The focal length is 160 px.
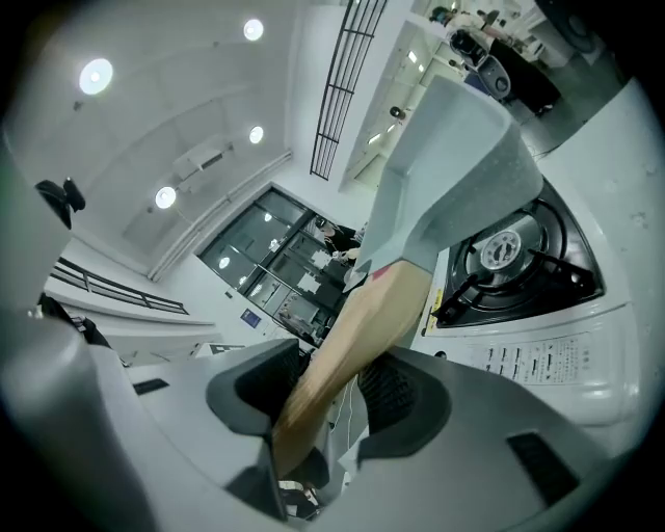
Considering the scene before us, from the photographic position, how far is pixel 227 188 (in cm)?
451.6

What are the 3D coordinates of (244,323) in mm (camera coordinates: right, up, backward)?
(-2160, -1514, -3543)

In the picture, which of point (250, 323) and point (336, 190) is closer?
point (250, 323)

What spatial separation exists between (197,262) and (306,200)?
158.87 inches

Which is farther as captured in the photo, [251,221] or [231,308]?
[251,221]

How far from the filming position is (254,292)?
4.177 metres

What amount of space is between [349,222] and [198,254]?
201.94 inches

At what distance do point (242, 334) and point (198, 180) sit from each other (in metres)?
4.511

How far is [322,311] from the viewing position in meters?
4.330

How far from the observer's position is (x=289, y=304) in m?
4.030

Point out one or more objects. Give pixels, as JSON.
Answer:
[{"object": "bare burner", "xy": [506, 250]}, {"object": "handle", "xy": [348, 348]}, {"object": "pan", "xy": [447, 157]}]

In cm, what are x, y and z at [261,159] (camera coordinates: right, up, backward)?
(-257.1, 388.9, -495.5)

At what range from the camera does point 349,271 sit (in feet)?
6.916

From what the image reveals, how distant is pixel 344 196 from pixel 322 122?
2.686 meters

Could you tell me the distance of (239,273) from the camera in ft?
14.174

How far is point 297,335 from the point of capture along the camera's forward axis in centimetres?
382.3

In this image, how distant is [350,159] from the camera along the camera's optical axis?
181.52 inches
